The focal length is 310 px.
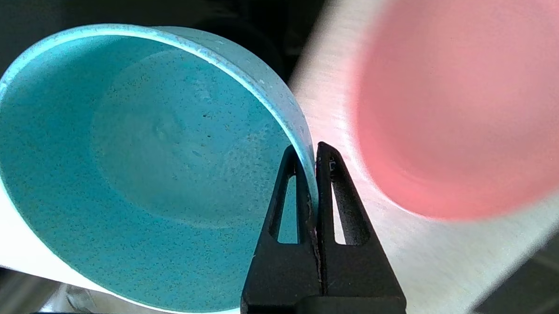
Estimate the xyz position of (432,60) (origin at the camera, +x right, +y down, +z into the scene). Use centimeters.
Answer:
(10.3, -6.5, 20.8)

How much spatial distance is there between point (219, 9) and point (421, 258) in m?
0.267

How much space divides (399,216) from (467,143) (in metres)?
0.079

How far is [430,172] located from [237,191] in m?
0.151

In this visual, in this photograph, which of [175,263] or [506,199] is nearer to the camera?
[175,263]

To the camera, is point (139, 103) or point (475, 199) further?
point (475, 199)

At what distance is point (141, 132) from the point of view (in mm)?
173

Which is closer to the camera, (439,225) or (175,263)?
(175,263)

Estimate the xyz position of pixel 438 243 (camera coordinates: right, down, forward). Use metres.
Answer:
(0.144, 0.079, 0.275)

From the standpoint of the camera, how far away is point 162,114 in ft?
0.561

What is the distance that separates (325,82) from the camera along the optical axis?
0.693 feet

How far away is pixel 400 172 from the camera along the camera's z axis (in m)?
0.232

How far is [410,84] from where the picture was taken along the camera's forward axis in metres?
0.212

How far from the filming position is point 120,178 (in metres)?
0.178

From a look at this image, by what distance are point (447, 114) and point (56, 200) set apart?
0.255 metres

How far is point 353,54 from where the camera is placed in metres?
0.206

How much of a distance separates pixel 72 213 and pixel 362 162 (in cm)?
18.1

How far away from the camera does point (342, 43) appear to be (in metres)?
0.203

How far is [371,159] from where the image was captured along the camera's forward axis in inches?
8.75

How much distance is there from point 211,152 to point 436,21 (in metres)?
0.163

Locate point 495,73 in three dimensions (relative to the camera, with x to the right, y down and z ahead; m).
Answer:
(0.155, -0.060, 0.220)
